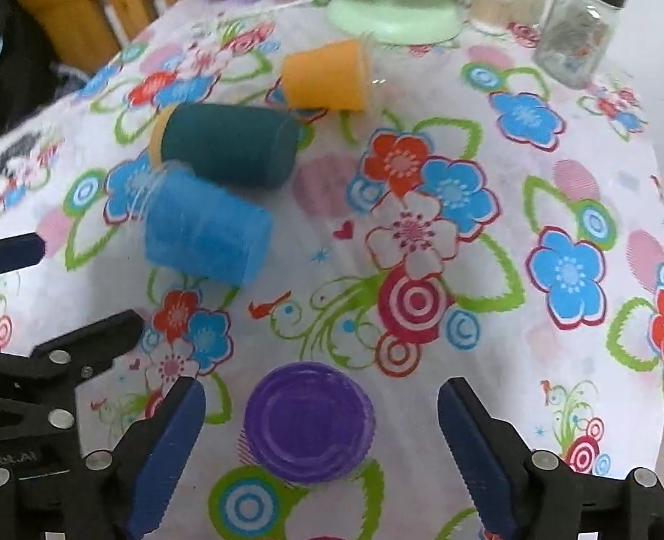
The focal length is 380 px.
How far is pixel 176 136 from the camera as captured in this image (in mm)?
260

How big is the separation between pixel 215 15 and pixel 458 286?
49.4cm

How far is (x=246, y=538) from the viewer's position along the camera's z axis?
0.625 feet

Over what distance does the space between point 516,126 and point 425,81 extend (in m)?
0.103

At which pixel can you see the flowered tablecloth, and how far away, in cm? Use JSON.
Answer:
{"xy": [539, 208], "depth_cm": 28.1}

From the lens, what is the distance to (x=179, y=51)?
1.322 ft

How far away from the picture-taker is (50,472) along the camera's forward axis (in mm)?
75

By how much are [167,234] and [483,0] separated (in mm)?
455

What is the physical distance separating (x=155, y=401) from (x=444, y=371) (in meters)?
0.196

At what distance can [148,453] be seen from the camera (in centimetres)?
7.5

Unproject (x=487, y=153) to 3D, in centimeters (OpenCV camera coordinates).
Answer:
(13.8, -10.3, 30.6)

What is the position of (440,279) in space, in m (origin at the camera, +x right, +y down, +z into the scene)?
(0.076, 0.007, 0.257)

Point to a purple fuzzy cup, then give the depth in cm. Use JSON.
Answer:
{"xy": [309, 421], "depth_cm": 15.0}

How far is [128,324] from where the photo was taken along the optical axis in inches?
5.39

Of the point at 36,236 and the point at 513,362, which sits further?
the point at 513,362

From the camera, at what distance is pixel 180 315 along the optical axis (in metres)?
0.255

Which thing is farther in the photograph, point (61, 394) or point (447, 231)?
point (447, 231)

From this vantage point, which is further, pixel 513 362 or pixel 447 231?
pixel 447 231

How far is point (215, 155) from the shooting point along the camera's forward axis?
260mm
